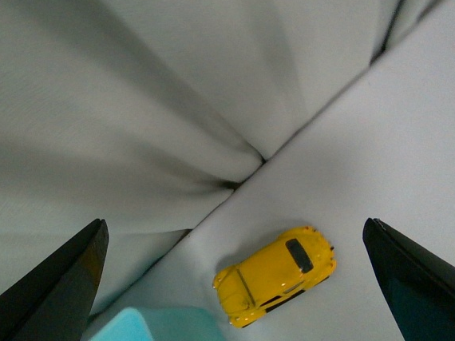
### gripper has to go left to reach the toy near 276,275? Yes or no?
No.

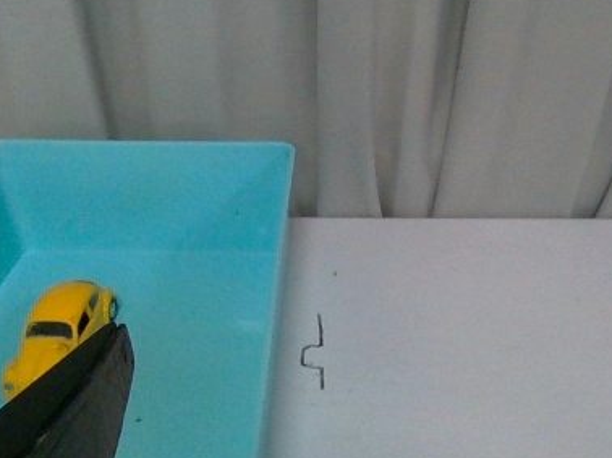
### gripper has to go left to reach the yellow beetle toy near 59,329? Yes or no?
Yes.

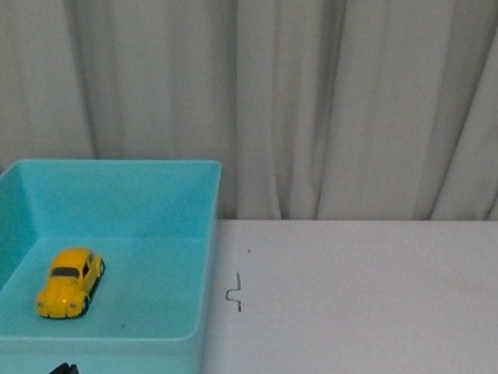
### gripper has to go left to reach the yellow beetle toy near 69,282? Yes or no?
Yes.

